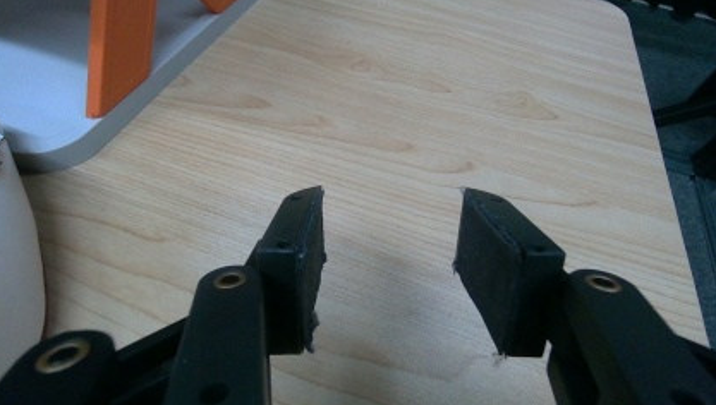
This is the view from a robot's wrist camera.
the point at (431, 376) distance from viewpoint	13.5 centimetres
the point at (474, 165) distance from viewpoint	19.8 centimetres
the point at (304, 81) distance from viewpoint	22.3 centimetres
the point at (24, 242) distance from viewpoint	12.5 centimetres
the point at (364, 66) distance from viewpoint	23.8 centimetres
